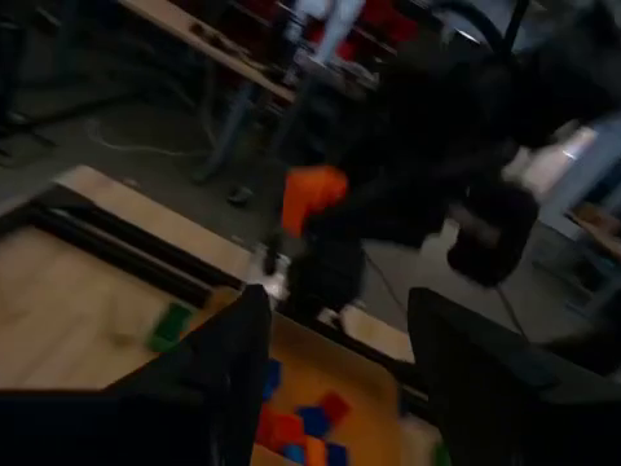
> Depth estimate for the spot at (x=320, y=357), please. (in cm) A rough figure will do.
55 centimetres
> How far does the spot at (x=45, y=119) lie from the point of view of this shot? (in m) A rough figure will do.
2.36 metres
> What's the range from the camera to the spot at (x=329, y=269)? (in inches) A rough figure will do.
21 inches
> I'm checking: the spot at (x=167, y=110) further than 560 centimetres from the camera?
No
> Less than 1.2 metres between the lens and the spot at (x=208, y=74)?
No
